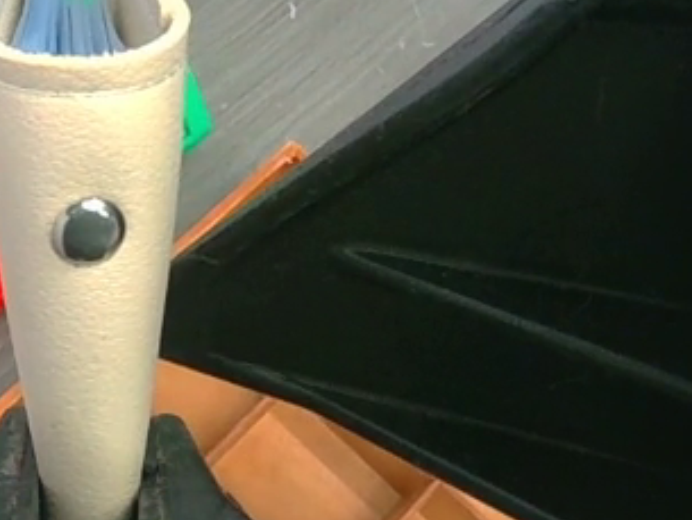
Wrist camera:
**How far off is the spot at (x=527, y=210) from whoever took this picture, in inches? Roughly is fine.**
4in

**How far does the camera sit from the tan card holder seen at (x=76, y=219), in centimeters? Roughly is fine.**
9cm

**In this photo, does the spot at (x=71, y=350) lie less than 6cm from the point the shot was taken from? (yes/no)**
no

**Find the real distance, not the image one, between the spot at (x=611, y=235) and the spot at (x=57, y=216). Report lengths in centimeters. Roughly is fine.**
6cm

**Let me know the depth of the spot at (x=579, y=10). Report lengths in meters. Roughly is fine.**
0.10m

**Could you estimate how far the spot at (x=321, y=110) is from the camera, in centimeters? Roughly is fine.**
61cm

